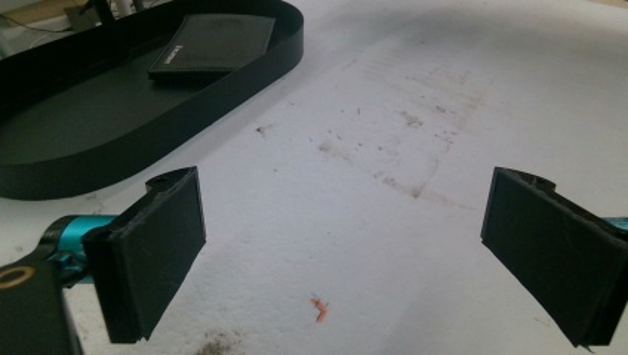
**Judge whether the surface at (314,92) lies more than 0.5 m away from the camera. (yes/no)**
No

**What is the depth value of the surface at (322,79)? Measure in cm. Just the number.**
30.0

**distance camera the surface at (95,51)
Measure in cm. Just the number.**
29.2

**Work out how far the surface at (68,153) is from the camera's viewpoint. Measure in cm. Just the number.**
22.1

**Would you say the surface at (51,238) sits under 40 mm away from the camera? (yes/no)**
No

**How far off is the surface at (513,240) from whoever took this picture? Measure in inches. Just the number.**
3.5

